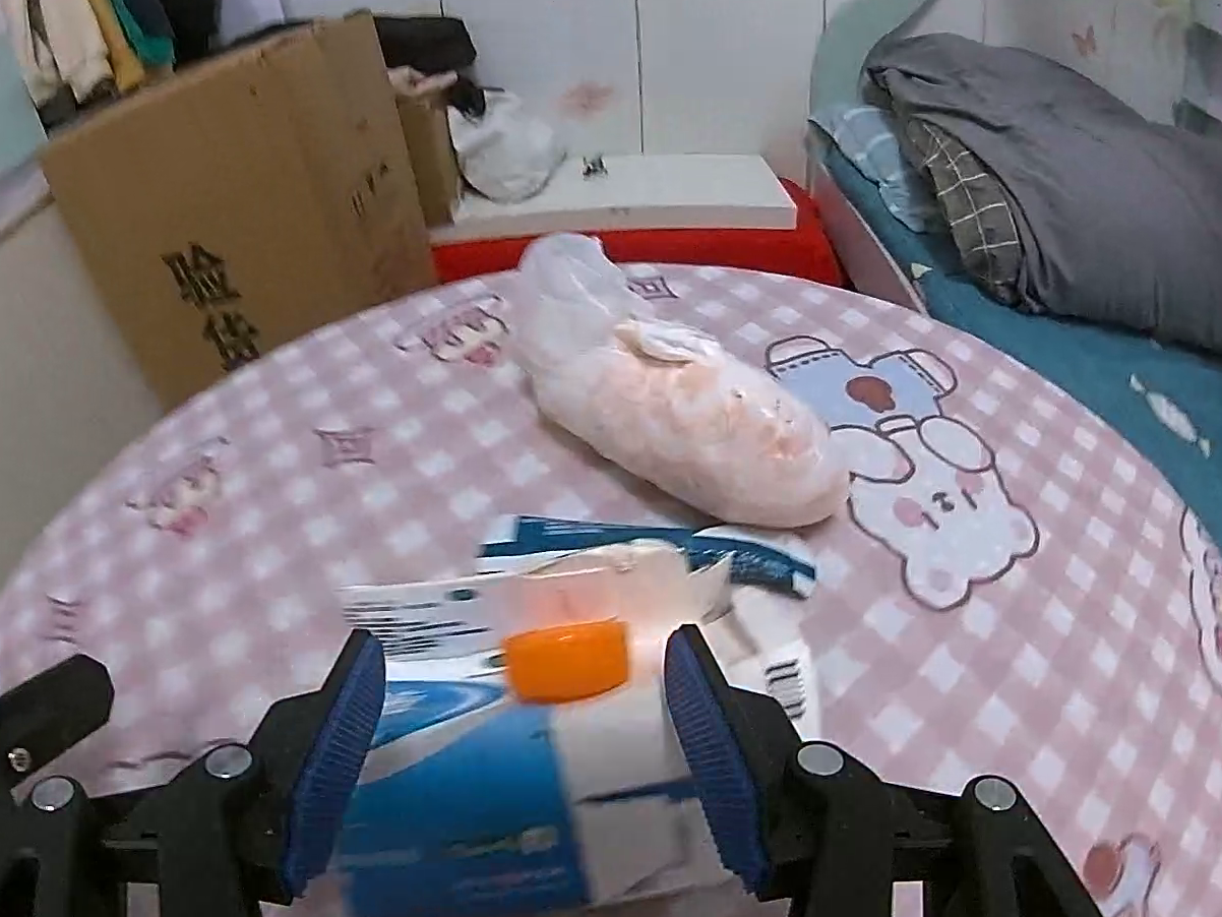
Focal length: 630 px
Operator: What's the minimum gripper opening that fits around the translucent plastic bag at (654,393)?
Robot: 47 mm
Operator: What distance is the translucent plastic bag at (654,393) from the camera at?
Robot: 174 mm
